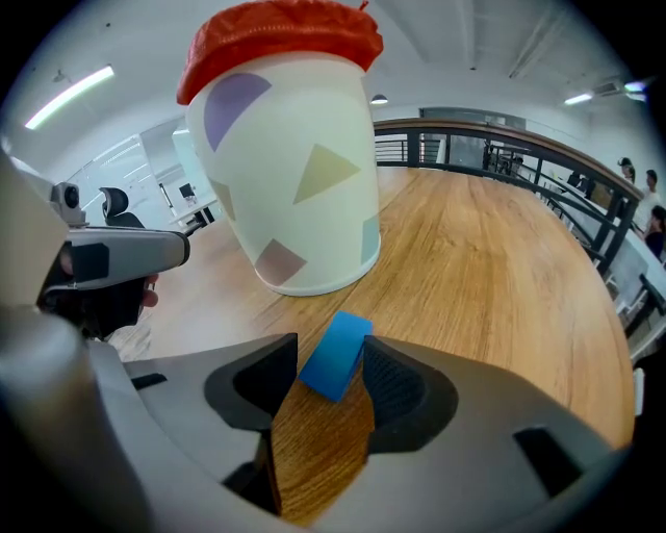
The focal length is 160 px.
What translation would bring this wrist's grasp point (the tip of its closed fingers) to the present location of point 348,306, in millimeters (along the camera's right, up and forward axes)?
(26, 10, 43)

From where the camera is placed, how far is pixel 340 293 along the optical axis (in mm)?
164

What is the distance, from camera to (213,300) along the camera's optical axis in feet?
0.622

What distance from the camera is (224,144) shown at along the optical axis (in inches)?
3.07

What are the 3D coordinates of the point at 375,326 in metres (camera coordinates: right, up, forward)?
(0.041, -0.056, 0.128)

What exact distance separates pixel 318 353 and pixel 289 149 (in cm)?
13.8

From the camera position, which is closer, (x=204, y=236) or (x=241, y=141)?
(x=241, y=141)

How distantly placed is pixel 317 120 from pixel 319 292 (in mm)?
146

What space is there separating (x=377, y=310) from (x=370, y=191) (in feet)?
0.366

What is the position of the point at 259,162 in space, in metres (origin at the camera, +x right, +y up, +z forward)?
(-0.044, 0.064, 0.087)

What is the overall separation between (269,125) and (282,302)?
0.158 m

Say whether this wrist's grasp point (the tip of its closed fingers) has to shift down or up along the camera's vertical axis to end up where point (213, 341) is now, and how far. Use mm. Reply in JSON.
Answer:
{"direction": "down", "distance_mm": 33}

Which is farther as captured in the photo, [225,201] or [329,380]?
[225,201]

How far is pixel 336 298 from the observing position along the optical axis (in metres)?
0.160

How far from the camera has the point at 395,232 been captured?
235 millimetres

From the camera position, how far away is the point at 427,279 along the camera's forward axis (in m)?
0.155

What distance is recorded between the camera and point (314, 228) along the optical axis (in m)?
0.120

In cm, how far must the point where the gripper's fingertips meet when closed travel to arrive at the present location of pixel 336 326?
1.8

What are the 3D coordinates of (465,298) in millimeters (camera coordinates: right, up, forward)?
(137, -36, 126)

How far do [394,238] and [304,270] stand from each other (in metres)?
0.150

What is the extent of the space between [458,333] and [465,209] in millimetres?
291

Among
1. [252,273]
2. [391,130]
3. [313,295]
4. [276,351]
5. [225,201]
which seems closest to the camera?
[276,351]

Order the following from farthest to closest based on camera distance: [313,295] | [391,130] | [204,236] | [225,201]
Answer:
[391,130] > [204,236] > [313,295] > [225,201]

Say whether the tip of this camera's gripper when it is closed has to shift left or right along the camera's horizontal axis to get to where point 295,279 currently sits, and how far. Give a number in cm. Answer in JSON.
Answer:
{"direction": "left", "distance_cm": 2.6}

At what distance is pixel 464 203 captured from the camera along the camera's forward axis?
283 mm

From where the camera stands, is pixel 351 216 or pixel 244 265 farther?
pixel 244 265

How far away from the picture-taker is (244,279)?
0.213 metres
